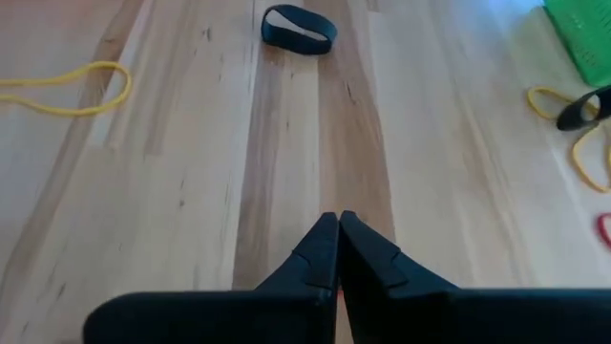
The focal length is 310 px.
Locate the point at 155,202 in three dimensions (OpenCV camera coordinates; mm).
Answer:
(-82, 16, 161)

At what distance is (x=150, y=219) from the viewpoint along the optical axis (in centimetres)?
15.6

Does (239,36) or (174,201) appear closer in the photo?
(174,201)

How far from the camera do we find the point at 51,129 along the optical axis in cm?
16.9

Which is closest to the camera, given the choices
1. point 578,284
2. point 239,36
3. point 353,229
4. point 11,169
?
point 353,229

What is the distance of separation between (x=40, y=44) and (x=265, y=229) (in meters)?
0.187

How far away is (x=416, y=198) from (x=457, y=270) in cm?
4.6

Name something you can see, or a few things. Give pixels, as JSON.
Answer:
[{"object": "black band", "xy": [300, 28]}]

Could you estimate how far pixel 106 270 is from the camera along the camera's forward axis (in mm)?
142

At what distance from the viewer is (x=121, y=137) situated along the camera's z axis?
17.5cm

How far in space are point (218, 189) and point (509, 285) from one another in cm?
17.3

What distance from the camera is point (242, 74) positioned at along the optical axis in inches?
8.36

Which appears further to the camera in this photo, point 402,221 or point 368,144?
point 368,144

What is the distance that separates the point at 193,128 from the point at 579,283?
24.9 centimetres

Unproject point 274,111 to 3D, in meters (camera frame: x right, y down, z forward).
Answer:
(-0.024, -0.040, 0.202)

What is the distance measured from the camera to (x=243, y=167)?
180 mm

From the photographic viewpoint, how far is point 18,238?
0.142 meters

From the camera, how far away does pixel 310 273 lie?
0.063 m
